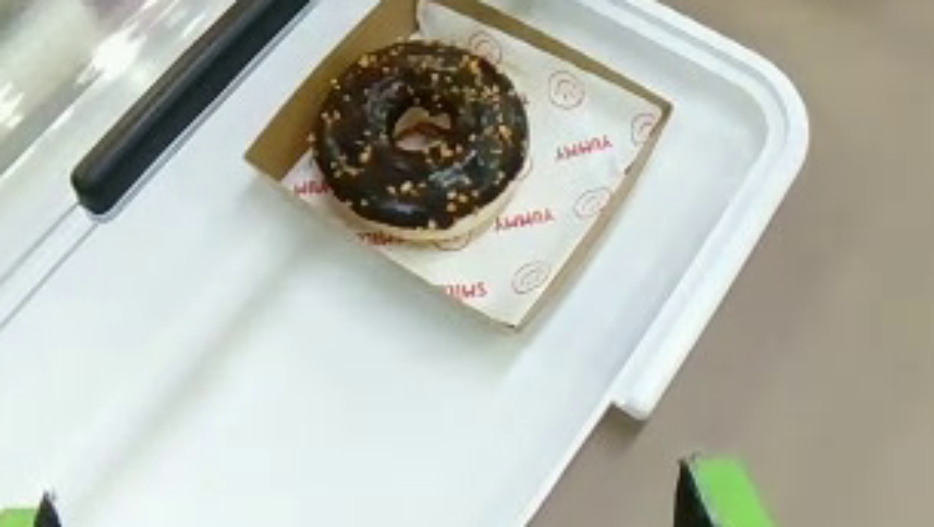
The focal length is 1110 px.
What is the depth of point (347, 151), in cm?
47.4
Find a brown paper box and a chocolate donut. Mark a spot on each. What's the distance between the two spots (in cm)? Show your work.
Brown paper box: at (277, 151), depth ≈ 48.3 cm
Chocolate donut: at (421, 124), depth ≈ 48.2 cm
Gap in the image plane ≈ 6.4 cm
Depth gap = 48.3 − 48.2 = 0.1 cm
Straight-line distance = √(gap in the image plane² + depth gap²) = √(6.4² + 0.1²) = 6.4 cm
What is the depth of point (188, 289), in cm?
47.9
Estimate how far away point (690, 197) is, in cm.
47.2
